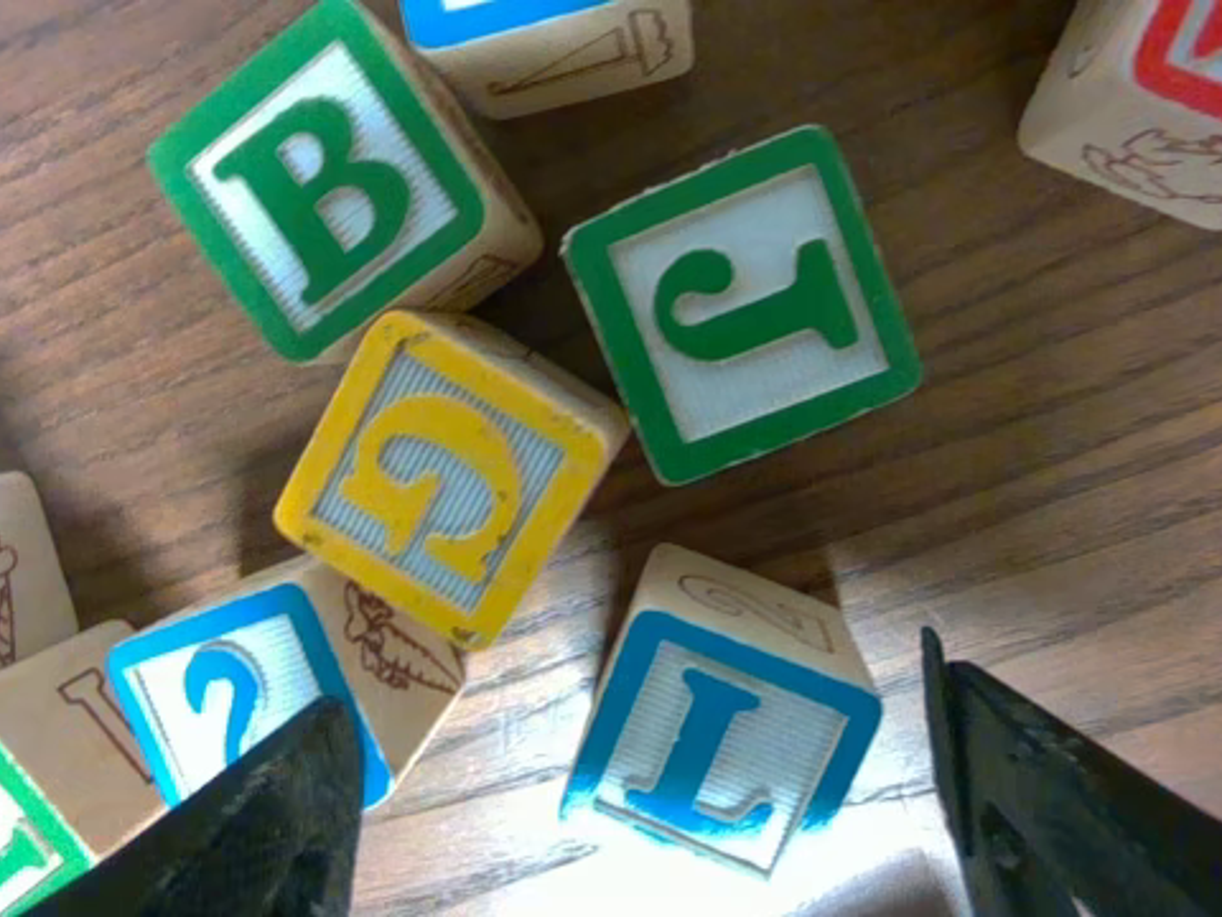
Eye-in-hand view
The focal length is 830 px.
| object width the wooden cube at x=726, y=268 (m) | 0.03 |
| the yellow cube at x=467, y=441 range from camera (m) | 0.09 |
